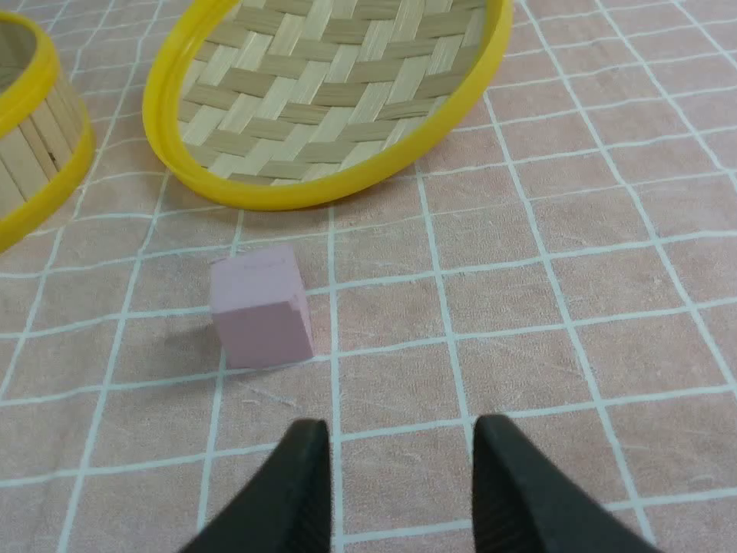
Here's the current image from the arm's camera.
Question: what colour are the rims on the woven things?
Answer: yellow

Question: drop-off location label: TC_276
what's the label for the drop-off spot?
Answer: the drop-off label is TC_276.

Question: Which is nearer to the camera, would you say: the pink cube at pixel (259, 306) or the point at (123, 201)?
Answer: pink cube at pixel (259, 306)

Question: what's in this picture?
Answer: a small pale pink block sits on a pinkish cloth with a light grid pattern, near two woven items with yellow rims, with dark gripper fingers at the bottom edge.

